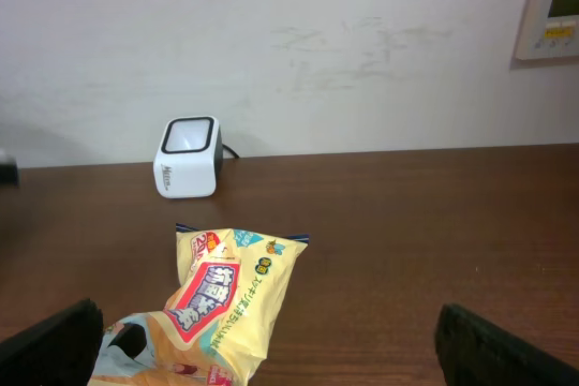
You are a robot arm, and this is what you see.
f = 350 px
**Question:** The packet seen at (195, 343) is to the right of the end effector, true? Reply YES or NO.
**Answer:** NO.

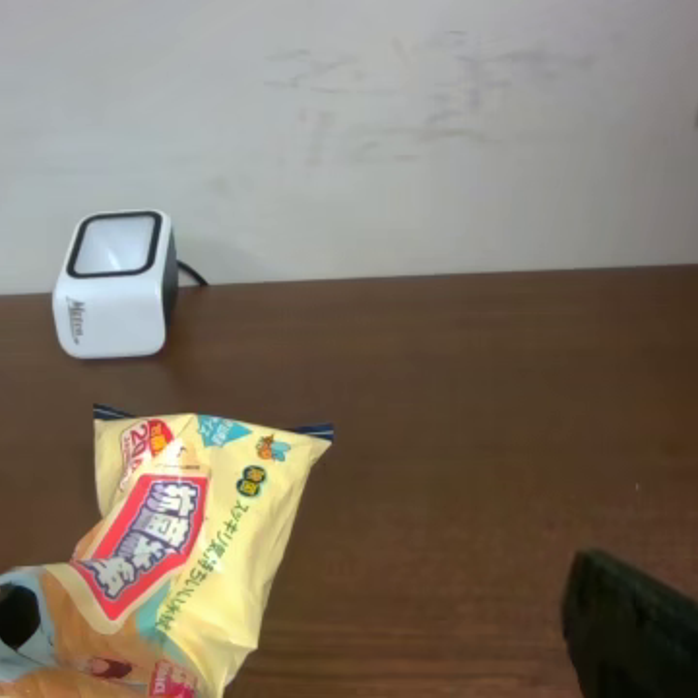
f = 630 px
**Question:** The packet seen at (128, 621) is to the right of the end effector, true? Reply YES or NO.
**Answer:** NO.

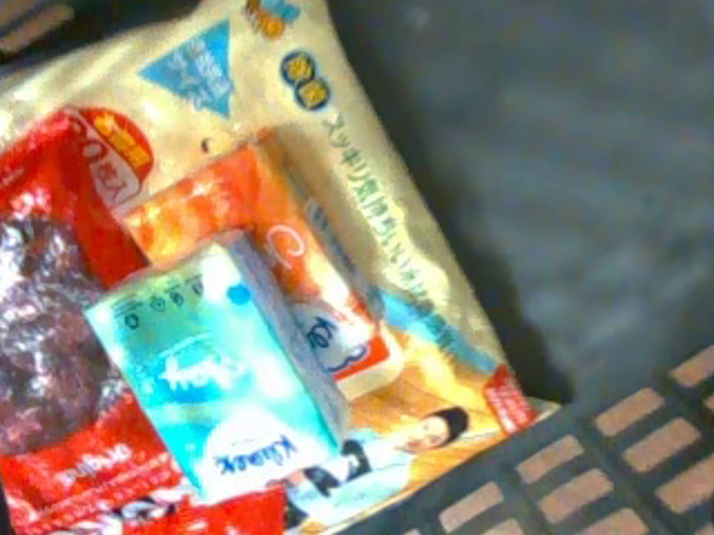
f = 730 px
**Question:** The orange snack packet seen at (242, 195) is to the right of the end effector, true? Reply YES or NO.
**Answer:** NO.

